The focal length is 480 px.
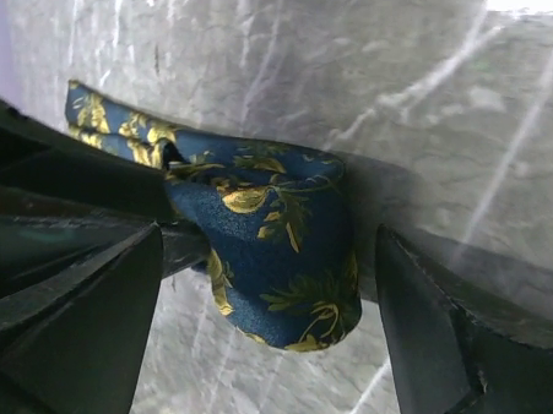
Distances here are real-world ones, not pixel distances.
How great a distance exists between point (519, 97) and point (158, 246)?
0.104m

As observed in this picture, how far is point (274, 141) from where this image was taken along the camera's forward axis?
0.616 ft

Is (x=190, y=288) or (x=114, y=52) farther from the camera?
(x=114, y=52)

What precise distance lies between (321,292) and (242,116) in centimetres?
9.3

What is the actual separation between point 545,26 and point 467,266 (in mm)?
62

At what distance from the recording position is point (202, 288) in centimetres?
27.8

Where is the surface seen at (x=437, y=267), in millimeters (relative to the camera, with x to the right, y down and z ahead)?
(36, 14, 109)

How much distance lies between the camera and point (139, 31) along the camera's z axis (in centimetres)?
27.4

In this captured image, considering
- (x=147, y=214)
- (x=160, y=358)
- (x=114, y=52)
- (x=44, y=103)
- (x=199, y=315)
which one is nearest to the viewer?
(x=147, y=214)

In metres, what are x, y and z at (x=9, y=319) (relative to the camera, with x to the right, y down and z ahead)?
(-0.044, 0.018, 0.081)

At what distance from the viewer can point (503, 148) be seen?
0.112m

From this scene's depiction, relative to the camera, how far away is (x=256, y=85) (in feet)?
0.622

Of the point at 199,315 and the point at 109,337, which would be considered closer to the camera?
the point at 109,337

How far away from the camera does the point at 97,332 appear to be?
3.99 inches

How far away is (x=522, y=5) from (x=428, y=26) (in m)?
0.025

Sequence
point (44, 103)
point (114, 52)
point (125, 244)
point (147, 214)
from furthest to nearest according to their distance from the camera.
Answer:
point (44, 103) → point (114, 52) → point (147, 214) → point (125, 244)

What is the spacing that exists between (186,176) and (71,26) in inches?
10.76

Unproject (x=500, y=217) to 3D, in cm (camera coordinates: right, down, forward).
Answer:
(5.5, 0.3, 11.7)

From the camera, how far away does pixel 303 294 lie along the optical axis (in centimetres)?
13.9

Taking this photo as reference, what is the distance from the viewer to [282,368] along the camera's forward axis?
22.3 cm

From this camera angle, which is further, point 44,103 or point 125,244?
point 44,103

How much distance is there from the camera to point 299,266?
0.453 feet

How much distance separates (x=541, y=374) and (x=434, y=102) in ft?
0.284
